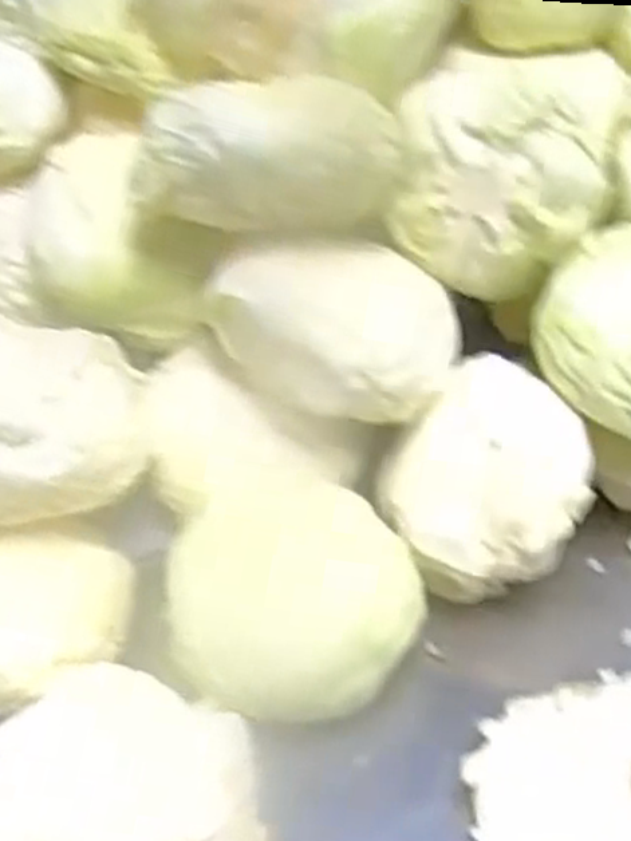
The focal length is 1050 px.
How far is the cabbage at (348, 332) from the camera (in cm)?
67.4
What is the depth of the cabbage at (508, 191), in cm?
70.8
